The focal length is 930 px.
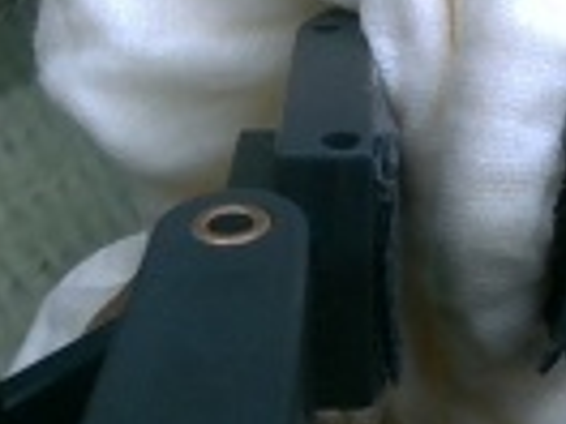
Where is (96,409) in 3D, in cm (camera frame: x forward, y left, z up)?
(5.9, 1.1, -1.2)

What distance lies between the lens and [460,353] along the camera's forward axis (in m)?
0.10

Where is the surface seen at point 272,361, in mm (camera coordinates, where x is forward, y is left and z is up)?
(62, 0, -9)

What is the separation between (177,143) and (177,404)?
0.07m

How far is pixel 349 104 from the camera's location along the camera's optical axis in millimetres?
86

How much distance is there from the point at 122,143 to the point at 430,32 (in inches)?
1.98

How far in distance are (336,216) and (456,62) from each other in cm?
2.3

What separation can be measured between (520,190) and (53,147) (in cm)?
28.3

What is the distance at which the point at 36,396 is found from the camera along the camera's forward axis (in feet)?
0.23

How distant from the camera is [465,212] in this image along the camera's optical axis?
0.09 meters

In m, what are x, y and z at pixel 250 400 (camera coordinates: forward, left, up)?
(0.059, 0.002, -0.011)

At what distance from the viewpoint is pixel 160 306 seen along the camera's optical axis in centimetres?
6.7

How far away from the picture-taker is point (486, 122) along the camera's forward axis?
9.0 centimetres

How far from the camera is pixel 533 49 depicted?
0.287 ft

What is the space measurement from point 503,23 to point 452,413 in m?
0.05

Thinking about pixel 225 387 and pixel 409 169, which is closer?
pixel 225 387

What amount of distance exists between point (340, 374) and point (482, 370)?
2.1 cm

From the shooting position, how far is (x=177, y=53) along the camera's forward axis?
0.12 metres

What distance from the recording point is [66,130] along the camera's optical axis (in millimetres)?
357
